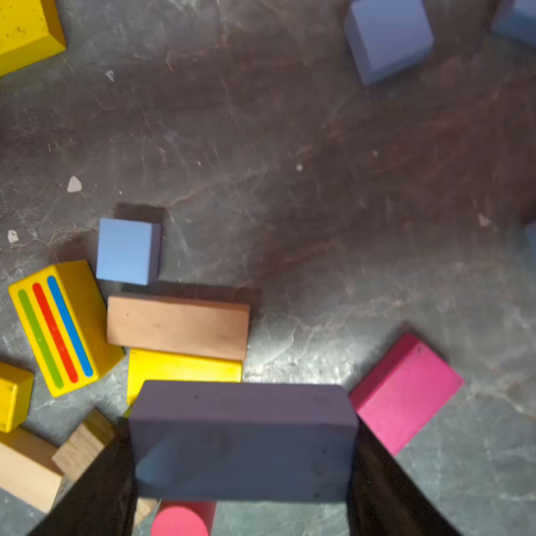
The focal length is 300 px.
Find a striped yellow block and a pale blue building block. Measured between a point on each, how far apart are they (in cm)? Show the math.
Striped yellow block: pixel (58, 302), depth ≈ 14.6 cm
Pale blue building block: pixel (130, 240), depth ≈ 15.4 cm
Difference across the image ≈ 4.3 cm
Depth difference = 15.4 - 14.6 = 0.8 cm
Total distance = sqrt(difference across the image^2 + depth difference^2) = sqrt(4.3^2 + 0.8^2) = 4.4 cm
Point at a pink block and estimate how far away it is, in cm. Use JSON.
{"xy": [409, 386], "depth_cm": 14.4}
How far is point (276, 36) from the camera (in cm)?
15.3
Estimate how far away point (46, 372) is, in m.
0.15
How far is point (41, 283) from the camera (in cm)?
14.6
